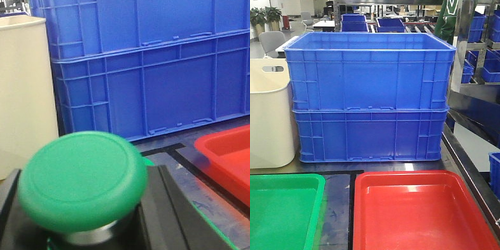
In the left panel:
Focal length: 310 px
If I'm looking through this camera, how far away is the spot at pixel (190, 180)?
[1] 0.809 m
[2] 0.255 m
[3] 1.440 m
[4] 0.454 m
4
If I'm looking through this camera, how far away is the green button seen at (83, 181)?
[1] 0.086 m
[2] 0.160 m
1
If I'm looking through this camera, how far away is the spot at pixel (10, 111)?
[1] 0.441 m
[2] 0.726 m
1
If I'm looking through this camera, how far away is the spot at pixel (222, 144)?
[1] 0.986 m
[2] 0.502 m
2
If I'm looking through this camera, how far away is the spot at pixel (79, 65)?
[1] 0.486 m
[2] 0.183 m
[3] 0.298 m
1
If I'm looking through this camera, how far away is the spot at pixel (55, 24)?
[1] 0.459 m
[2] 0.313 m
1
